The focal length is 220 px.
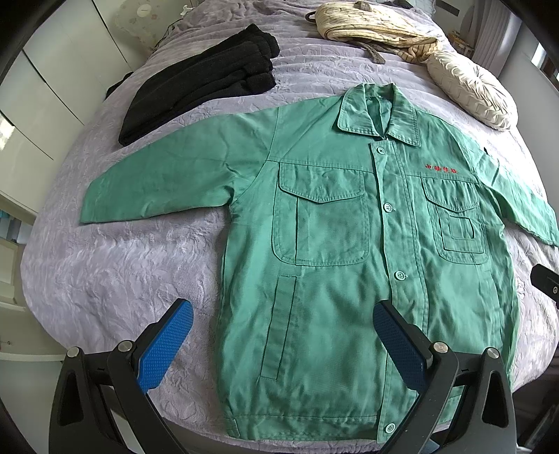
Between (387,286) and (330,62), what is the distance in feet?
1.996

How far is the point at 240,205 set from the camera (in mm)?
313

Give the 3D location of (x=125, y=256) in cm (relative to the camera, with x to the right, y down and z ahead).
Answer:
(-28.4, 3.7, 32.2)

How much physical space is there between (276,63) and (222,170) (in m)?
0.422

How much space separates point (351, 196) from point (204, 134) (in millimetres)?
295

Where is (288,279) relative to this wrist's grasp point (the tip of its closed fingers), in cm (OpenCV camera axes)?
(1.0, 2.0, 14.0)

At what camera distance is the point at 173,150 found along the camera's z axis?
0.362 m

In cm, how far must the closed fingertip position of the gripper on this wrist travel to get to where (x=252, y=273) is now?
14.7

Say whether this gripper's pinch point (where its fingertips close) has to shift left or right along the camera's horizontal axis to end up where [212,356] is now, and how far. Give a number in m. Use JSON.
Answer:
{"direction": "left", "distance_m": 0.093}

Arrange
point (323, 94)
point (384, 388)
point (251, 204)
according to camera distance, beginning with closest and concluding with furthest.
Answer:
point (384, 388), point (251, 204), point (323, 94)

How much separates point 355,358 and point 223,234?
25.8 cm

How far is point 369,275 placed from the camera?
0.869 ft

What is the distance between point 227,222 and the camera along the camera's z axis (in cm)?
33.3

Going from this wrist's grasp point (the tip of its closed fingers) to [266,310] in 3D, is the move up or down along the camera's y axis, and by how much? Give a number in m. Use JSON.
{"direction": "down", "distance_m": 0.057}

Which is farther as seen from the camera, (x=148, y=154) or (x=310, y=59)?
(x=310, y=59)

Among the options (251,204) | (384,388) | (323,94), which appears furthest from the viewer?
(323,94)

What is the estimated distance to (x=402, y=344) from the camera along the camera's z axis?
75 mm

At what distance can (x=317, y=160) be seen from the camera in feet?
1.110

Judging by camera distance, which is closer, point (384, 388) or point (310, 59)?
point (384, 388)

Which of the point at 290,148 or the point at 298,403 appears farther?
the point at 290,148

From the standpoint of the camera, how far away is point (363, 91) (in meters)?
0.370

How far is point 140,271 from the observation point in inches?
12.28

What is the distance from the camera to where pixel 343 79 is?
0.435m

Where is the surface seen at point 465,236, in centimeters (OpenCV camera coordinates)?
(30.4, 0.1, 25.7)

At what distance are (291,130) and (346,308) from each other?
0.310 metres

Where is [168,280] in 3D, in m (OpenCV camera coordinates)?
(-0.177, 0.070, 0.303)

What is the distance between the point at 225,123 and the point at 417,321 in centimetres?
45.8
